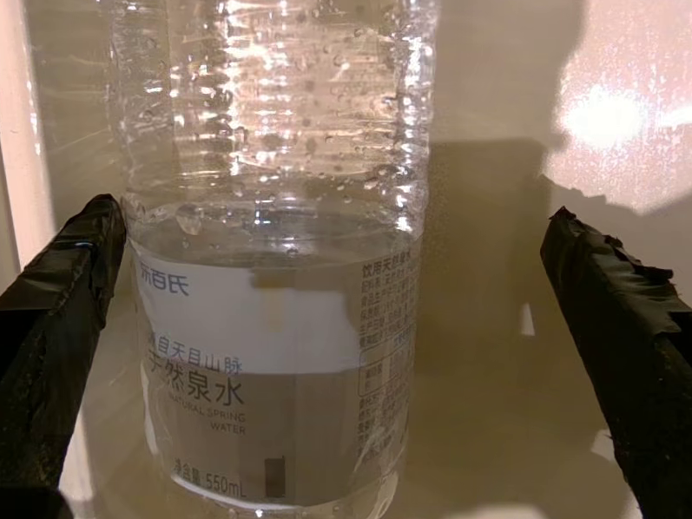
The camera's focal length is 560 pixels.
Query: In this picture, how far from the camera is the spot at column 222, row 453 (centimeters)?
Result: About 11.7 centimeters
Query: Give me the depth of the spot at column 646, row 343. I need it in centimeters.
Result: About 9.7 centimeters
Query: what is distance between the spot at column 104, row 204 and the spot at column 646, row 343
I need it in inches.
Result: About 4.4 inches
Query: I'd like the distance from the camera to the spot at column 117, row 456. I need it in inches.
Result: About 6.3 inches
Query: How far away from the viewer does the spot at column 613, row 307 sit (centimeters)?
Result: About 10.7 centimeters
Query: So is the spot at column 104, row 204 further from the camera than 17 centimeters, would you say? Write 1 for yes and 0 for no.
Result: 0
